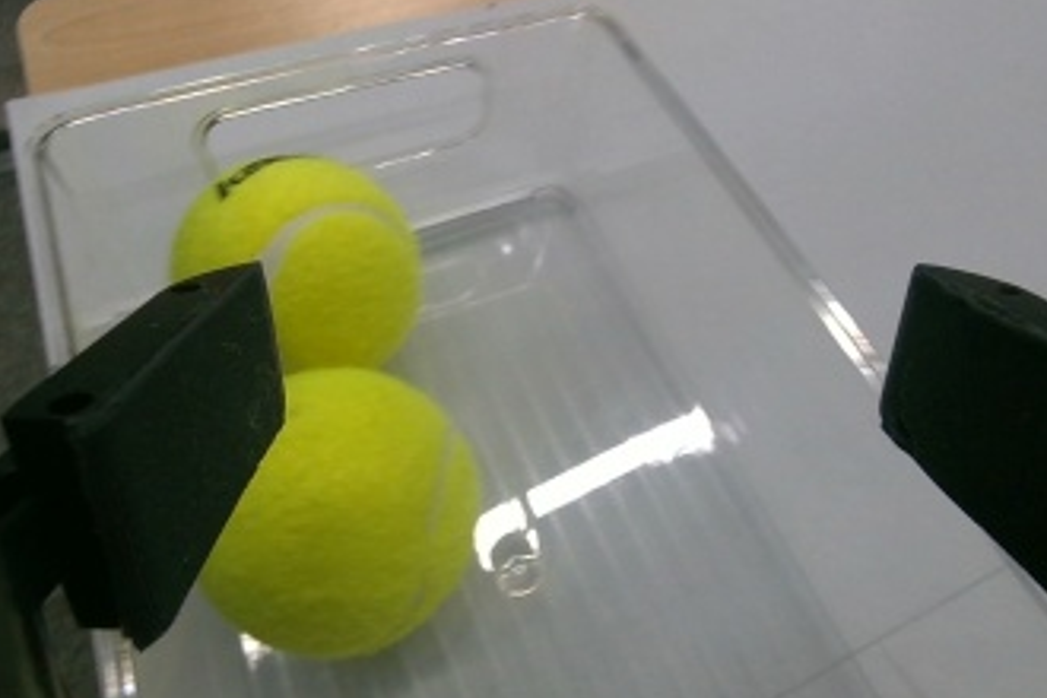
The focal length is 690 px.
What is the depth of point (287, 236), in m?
0.163
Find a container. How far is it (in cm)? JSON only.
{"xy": [734, 582], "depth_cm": 19.9}
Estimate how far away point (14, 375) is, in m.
0.908
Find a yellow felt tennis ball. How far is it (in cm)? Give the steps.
Position in the image: (299, 214)
Edges: (216, 184), (404, 335)
Span in the image = √((404 − 216)² + (335 − 184)²) = 241 px
Actual span ≈ 5.9 cm
Depth = focal length × actual span ÷ span in the image = 690 × 5.9 ÷ 241 = 16.9 cm
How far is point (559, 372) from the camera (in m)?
0.226
